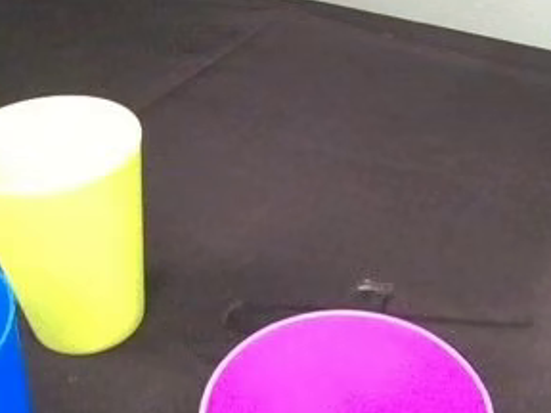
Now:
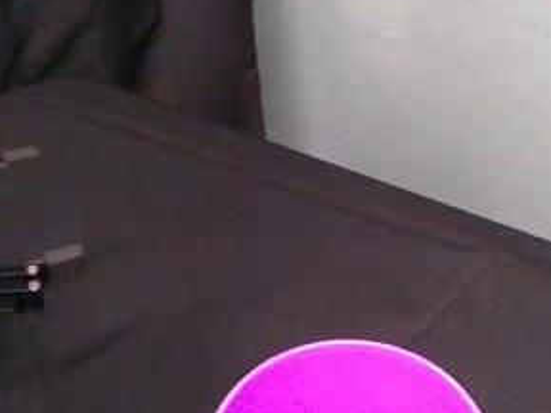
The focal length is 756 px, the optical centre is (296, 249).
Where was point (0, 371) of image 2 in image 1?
out of view
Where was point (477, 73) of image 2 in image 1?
out of view
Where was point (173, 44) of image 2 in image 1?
out of view
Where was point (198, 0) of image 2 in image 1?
out of view
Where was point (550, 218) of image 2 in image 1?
hidden
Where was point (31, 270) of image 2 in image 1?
out of view
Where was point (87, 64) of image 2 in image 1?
out of view
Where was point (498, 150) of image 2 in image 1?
out of view
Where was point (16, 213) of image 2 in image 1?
out of view
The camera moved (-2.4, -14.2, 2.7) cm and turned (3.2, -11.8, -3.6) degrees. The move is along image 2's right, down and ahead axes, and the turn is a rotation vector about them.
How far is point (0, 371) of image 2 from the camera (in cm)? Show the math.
In image 1: out of view, so can't triangulate
Depth ≈ 46.6 cm
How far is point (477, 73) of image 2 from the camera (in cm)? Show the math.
In image 1: out of view, so can't triangulate
Depth ≈ 82.5 cm
